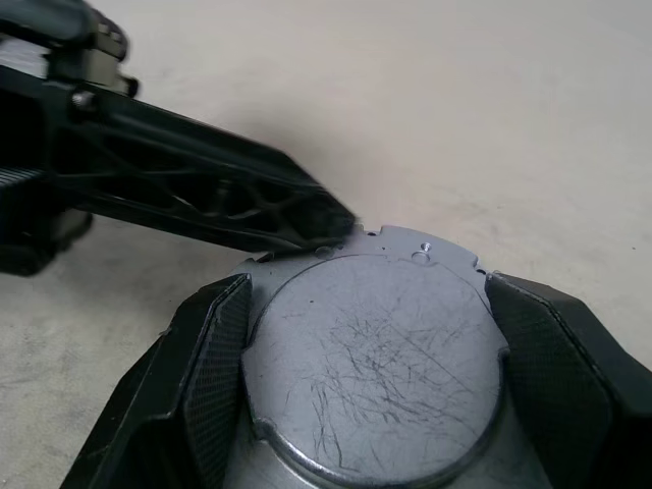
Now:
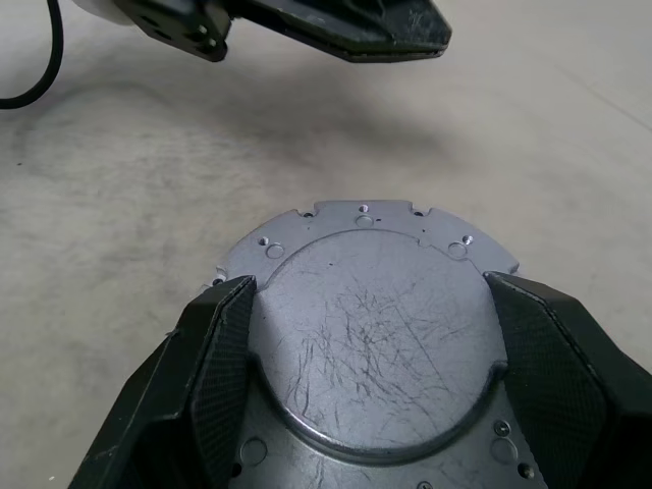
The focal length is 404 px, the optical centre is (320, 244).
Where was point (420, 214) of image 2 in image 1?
moved
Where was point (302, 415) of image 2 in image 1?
moved
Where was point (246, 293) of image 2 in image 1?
on the gripper
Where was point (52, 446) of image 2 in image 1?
out of view
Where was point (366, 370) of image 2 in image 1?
moved
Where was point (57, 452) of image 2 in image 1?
out of view
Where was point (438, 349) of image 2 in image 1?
moved
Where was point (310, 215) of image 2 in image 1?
moved
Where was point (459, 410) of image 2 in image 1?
moved
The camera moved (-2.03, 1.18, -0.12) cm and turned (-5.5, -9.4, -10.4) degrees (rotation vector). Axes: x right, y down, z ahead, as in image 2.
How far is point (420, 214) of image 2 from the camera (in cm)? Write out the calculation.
Same point in image 1: it moved, so can't triangulate
Depth by eye ~ 11.9 cm
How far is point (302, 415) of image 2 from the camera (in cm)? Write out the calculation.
Same point in image 1: it moved, so can't triangulate
Depth by eye ~ 8.3 cm
